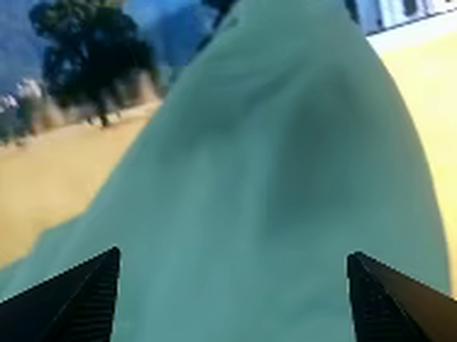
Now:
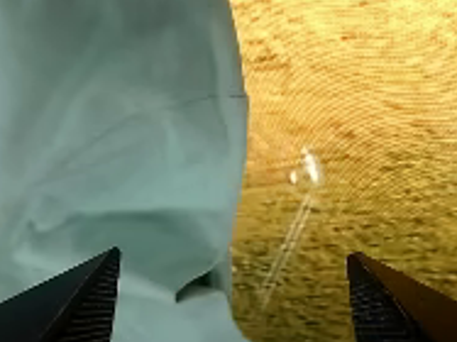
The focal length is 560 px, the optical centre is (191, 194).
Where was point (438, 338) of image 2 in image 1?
on the gripper
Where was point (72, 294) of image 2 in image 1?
on the gripper
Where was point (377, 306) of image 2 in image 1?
on the gripper
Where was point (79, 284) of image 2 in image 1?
on the gripper
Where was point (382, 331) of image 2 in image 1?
on the gripper
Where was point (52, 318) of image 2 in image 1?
on the gripper
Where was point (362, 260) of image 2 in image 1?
on the gripper
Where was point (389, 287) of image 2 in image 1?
on the gripper
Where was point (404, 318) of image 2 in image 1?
on the gripper
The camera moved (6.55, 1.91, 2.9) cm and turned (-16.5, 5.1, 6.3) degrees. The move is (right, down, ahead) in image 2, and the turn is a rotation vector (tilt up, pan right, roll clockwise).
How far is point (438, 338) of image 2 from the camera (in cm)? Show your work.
Same point in image 1: it moves with the camera, so can't triangulate
Estimated depth ≈ 11.1 cm
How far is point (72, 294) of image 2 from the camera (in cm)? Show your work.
Same point in image 1: it moves with the camera, so can't triangulate
Estimated depth ≈ 13.0 cm
